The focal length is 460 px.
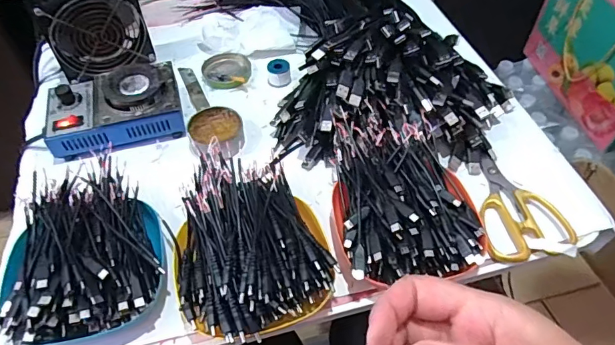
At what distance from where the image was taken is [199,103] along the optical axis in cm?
59.4

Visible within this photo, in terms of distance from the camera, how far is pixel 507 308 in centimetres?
21.9

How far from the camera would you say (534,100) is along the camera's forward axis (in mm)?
983

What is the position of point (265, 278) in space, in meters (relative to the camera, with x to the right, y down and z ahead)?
(-0.034, 0.086, 0.370)

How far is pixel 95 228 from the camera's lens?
0.42 meters

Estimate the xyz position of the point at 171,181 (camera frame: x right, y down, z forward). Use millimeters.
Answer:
(-156, 10, 523)

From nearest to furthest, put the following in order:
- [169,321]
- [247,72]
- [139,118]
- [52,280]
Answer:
[52,280] → [169,321] → [139,118] → [247,72]

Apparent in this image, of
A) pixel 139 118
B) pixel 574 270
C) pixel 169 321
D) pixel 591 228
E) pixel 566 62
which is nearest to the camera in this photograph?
pixel 169 321

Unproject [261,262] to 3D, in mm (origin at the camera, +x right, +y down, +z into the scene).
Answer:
(-39, 76, 383)

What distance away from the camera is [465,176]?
513 millimetres

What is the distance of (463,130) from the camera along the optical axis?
520 millimetres

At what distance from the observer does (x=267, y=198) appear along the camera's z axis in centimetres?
43.8

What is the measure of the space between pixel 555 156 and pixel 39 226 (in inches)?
21.41

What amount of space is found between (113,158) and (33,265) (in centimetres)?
13.4

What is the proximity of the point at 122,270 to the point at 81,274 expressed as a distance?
0.03 meters

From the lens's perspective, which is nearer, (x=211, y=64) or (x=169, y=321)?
(x=169, y=321)

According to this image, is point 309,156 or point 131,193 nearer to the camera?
point 131,193

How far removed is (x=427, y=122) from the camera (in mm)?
489

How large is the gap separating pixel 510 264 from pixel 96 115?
0.47 m

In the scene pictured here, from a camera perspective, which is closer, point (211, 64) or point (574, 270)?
point (211, 64)

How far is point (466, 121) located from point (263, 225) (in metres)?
0.27

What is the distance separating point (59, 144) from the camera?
515 millimetres

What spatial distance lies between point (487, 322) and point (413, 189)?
0.21 meters
